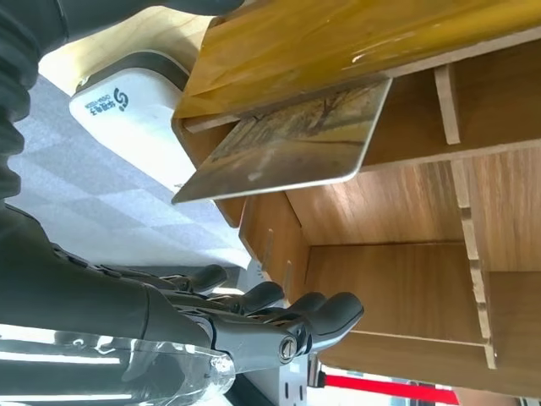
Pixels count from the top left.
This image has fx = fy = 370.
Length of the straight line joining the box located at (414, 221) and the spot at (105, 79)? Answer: It's about 0.183 m.
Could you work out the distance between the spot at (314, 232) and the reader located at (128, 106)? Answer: Roughly 0.131 m.
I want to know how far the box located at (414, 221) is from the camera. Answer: Roughly 0.193 m from the viewpoint.
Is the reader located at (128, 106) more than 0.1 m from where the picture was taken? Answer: Yes.
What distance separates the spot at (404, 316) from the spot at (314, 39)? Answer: ~0.139 m
